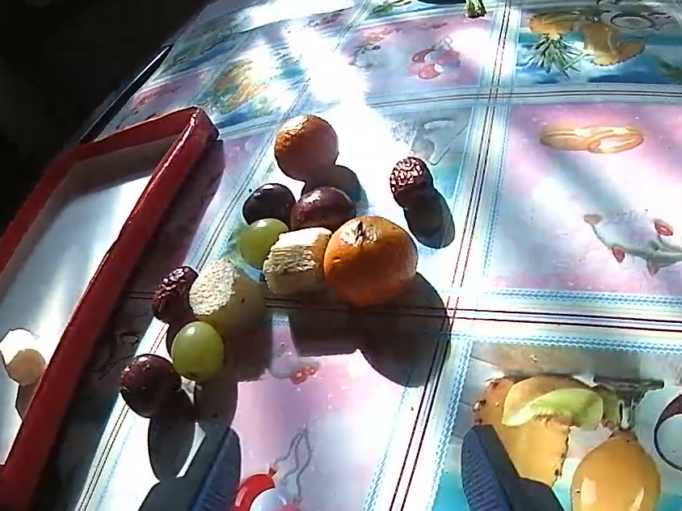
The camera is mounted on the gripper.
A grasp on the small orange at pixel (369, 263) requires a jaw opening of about 3cm.
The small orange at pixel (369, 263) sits 18cm from the camera.
